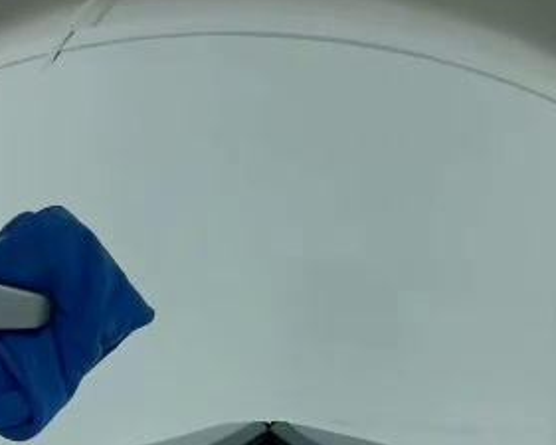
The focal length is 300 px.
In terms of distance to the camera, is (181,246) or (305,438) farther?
(181,246)

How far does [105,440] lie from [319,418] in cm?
45.5

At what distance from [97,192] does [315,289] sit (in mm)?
603

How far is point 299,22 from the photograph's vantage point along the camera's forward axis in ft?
3.295

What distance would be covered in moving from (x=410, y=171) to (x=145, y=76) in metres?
0.847

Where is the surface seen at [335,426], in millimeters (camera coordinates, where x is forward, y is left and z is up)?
(493, -116, -394)

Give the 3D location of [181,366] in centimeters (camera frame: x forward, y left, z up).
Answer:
(54.2, 20.0, -28.8)

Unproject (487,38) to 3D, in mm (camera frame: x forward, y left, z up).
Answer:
(1027, -838, 787)

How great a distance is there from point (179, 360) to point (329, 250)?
15.72 inches

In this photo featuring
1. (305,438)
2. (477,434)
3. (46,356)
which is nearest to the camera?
(305,438)

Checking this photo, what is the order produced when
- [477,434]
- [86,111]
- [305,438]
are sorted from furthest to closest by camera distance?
[86,111] > [477,434] > [305,438]

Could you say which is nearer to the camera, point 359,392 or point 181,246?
point 359,392

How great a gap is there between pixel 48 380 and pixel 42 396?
0.012 metres

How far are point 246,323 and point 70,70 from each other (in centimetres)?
112.6

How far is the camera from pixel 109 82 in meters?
0.908

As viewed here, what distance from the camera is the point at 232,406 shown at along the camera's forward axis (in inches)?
20.03

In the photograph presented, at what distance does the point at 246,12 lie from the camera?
3.417ft

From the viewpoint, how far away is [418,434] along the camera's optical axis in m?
0.480

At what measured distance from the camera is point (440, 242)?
2.168 feet

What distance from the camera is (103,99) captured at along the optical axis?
0.873 meters

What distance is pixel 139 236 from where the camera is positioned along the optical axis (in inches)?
26.32

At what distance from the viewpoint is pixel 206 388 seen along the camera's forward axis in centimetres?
52.4
